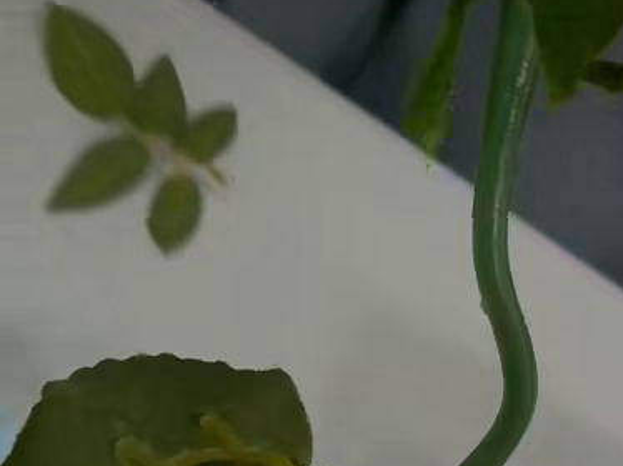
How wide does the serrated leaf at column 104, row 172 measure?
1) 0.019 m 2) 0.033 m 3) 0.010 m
2)
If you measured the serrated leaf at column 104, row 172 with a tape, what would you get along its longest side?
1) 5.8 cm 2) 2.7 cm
1)
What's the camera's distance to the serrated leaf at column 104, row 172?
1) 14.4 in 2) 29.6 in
1)
